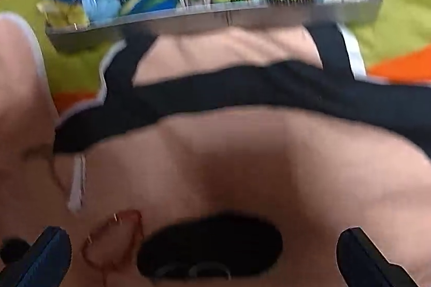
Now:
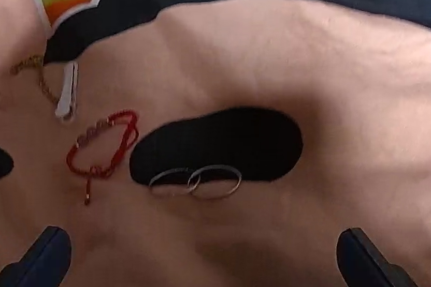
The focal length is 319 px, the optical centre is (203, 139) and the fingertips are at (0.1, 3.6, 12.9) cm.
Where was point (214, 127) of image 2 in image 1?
[208, 232]
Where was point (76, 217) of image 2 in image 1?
out of view
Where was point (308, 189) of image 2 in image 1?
[288, 286]
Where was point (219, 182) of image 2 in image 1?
[212, 277]
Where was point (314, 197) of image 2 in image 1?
out of view
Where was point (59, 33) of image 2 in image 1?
[67, 126]
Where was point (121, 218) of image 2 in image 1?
out of view
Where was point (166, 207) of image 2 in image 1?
out of view
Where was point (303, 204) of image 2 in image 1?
out of view
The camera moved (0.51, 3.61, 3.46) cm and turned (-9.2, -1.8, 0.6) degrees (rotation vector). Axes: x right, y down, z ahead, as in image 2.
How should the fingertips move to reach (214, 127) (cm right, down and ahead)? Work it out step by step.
Same point in image 1: (208, 232)
Lens distortion: small
Without the rotation = (208, 232) rotated by (9.2, 1.8, -0.6) degrees = (218, 178)
Disparity in y = 178 - 127 = 51 px
Pixels from centre = 178 - 139 = 39 px
Depth = (focal length * move down - pixels from centre * move ahead) / disparity = (319 * 3.61 - 39 * 3.46) / 51 = (1151.59 - 134.94) / 51 = 1016.65 / 51 = 19.9 cm
Right of the camera = (x - centre x) * depth / focal length = (214 - 203) * 19.9 / 319 = 0.7 cm
Down from the camera = (y - centre y) * depth / focal length = (127 - 139) * 19.9 / 319 = -0.7 cm
Offset = (right, down, depth) - fingertips = (0.7, -0.7, 19.9) - (0.1, 3.6, 12.9) = (0.6, -4.3, 7.0) cm
Would the fingertips close on that exact spot? no
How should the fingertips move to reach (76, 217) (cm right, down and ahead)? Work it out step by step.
Same point in image 1: out of view, so can't triangulate
Estimated depth ≈ 15.9 cm
Right of the camera ≈ -6.9 cm
Down from the camera ≈ 4.2 cm
Offset = (right, down, depth) - fingertips = (-6.9, 4.2, 15.9) - (0.1, 3.6, 12.9) = (-7.0, 0.6, 3.0) cm
Would the fingertips close on that exact spot? no
